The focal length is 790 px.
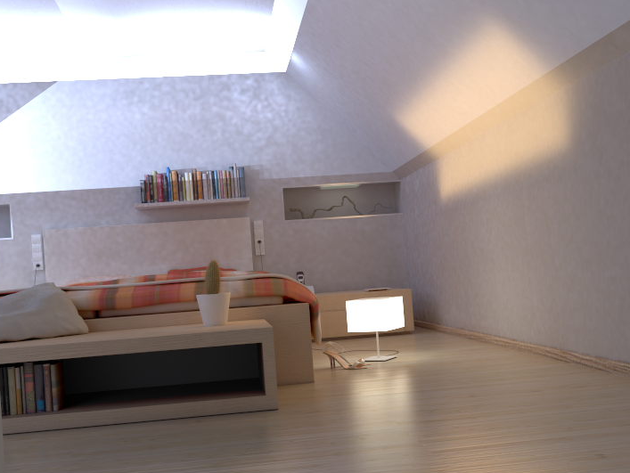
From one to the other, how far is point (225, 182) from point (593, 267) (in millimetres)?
3626

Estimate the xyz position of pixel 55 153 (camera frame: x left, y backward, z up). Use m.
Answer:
(2.11, -6.44, 0.67)

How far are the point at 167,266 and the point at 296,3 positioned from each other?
2.39m

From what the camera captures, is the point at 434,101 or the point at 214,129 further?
the point at 214,129

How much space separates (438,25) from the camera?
3.95 meters

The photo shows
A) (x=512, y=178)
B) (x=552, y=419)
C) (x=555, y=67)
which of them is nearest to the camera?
(x=552, y=419)

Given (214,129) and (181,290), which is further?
(214,129)

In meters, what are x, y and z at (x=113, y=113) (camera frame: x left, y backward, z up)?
(1.65, -6.52, 1.01)

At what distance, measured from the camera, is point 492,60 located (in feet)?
12.6

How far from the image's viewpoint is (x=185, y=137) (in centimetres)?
657

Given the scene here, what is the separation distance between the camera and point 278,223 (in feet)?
21.7

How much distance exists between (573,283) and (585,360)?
1.15ft

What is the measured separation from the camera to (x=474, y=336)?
4951 millimetres

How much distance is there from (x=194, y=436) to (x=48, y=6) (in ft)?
12.4

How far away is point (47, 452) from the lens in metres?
2.43

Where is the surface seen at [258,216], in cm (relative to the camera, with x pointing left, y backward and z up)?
(47, -661, 17)

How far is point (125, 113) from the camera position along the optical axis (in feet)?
21.4

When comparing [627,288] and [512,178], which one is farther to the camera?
[512,178]

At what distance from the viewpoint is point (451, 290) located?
17.9 feet

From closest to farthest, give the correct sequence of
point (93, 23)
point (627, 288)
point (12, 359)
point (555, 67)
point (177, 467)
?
point (177, 467), point (12, 359), point (627, 288), point (555, 67), point (93, 23)

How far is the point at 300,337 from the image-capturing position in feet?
11.7

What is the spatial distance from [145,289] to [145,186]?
110 inches

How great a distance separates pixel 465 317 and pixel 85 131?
3.44 meters
